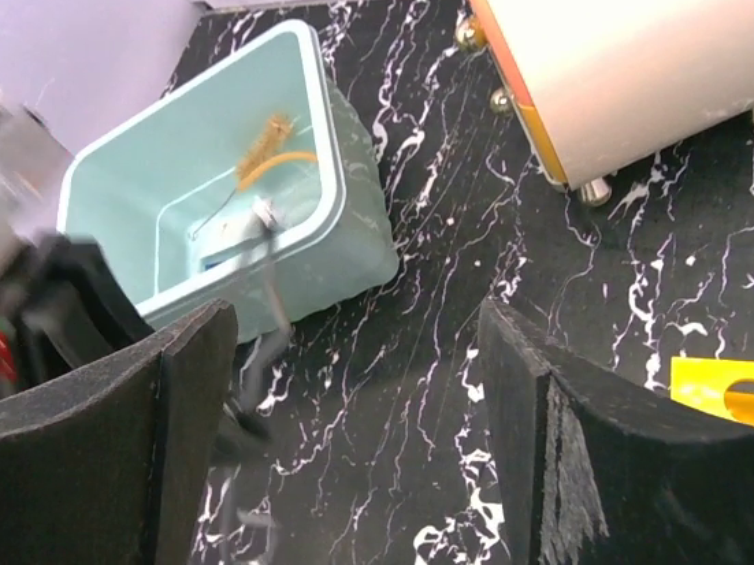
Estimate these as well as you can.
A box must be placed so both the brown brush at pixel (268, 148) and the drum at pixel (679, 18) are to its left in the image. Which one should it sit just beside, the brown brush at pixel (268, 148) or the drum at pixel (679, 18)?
the drum
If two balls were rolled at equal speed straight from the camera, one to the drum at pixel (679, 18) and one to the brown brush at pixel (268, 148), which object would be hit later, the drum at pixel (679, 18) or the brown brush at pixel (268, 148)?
the brown brush
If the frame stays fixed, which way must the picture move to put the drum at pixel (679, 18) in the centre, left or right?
left
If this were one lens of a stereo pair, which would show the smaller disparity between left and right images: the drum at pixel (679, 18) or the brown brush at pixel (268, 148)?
the brown brush
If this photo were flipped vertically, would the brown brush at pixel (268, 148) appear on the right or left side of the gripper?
left
